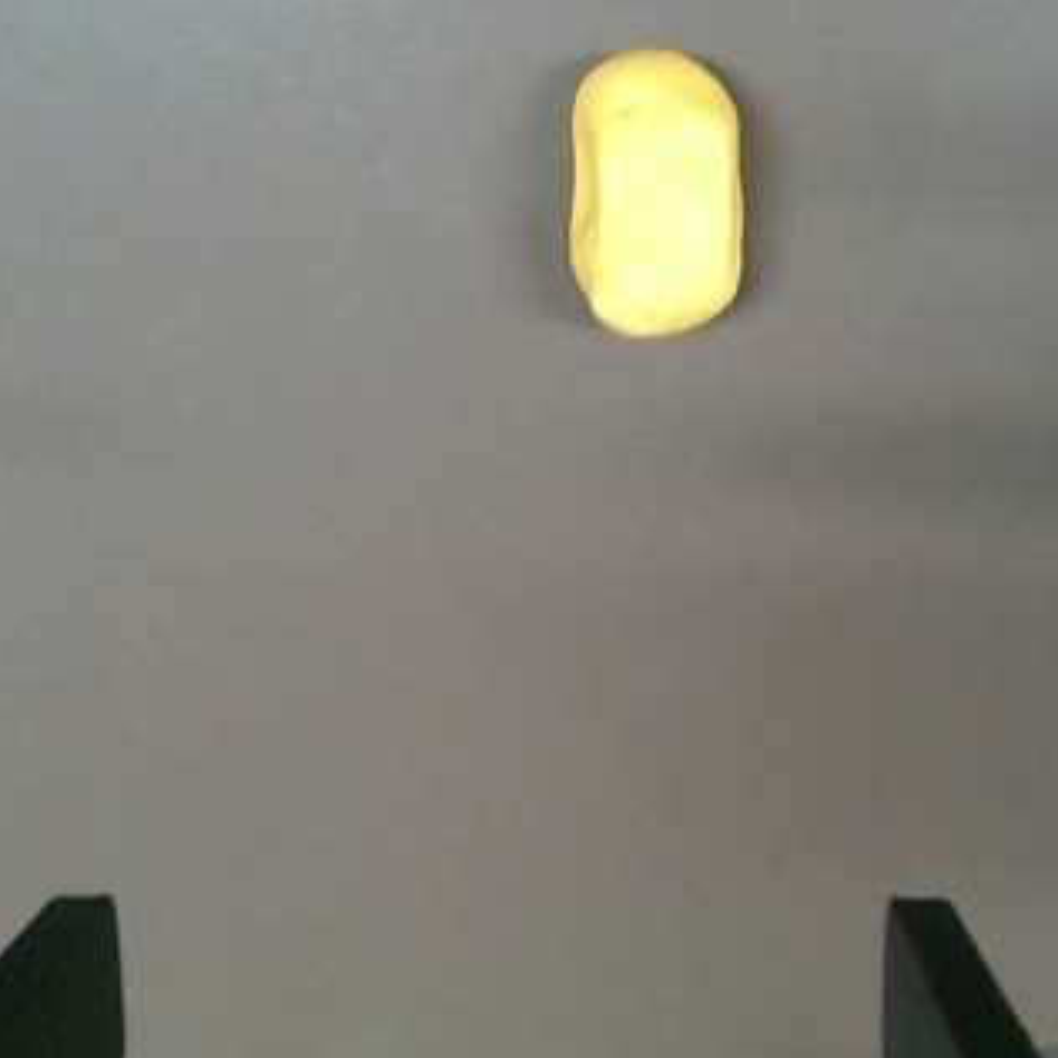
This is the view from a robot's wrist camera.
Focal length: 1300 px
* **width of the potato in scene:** 6 cm
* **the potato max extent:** 9 cm
